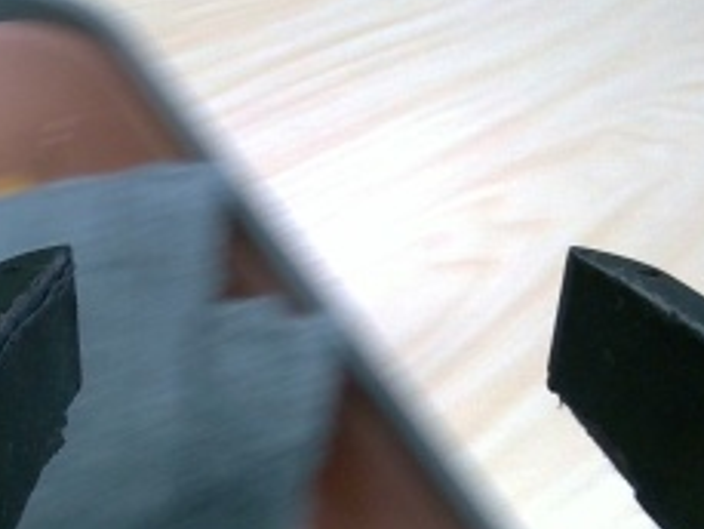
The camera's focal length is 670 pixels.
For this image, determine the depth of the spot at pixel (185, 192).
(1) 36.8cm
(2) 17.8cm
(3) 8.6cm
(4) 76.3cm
(2)

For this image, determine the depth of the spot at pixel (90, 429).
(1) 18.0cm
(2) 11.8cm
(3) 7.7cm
(1)

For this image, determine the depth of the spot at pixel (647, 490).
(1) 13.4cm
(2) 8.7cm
(2)

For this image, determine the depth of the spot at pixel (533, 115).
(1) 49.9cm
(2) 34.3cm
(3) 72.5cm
(2)

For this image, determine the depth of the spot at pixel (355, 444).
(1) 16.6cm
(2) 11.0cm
(1)

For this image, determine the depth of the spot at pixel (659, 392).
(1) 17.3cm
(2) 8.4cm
(2)

